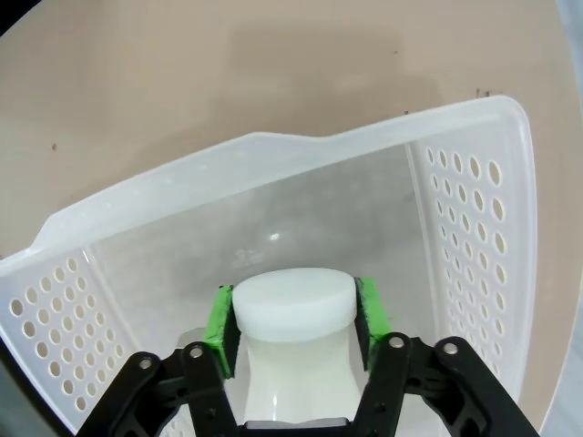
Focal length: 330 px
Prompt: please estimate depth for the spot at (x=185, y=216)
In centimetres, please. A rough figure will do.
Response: around 16 centimetres

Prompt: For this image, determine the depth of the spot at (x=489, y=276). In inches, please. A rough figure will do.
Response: around 4 inches

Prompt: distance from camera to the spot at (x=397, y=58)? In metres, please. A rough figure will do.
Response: around 0.14 metres

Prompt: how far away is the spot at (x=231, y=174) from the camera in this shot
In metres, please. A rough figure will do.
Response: around 0.08 metres

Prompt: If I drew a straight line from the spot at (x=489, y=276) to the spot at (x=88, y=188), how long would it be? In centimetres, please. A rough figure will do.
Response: around 20 centimetres

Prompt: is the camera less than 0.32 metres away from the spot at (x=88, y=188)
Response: yep

